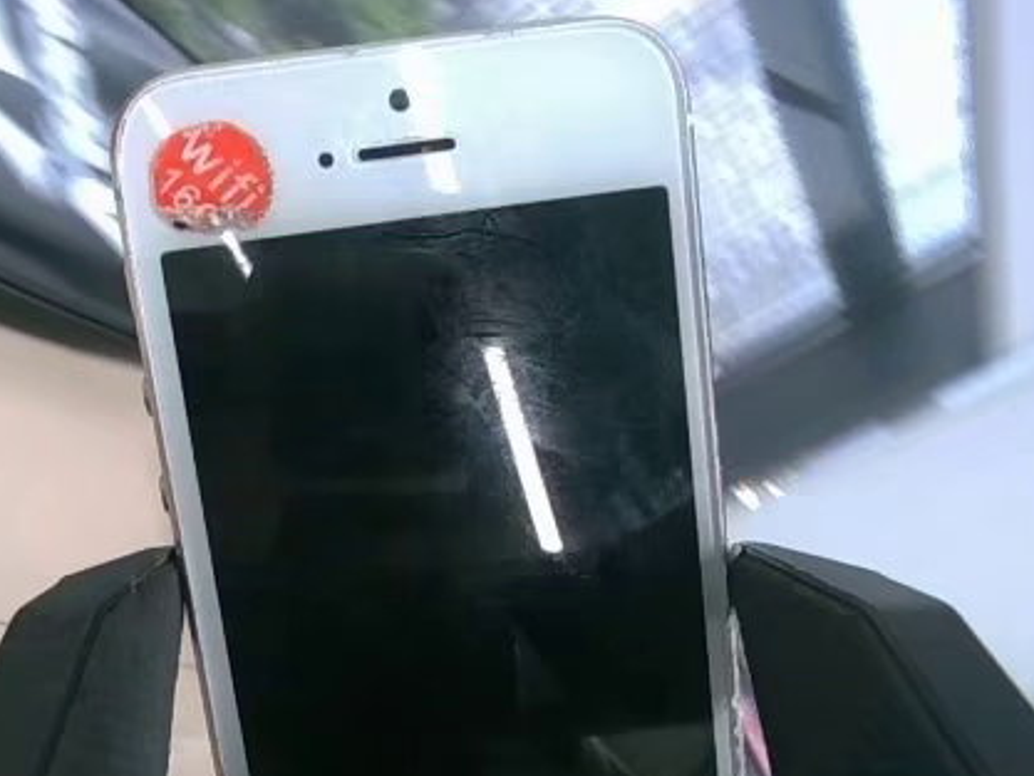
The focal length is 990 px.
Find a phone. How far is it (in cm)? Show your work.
Position in the image: (417, 261)
Edge pixels: (191, 621), (723, 558)
Span in pixels = sqrt((723 - 191)**2 + (621 - 558)**2) = 536 px
Actual span ~ 5.5 cm
Depth = focal length * actual span / span in pixels = 990 * 5.5 / 536 = 10.2 cm
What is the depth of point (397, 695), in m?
0.101
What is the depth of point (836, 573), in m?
0.091
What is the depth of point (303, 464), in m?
0.099
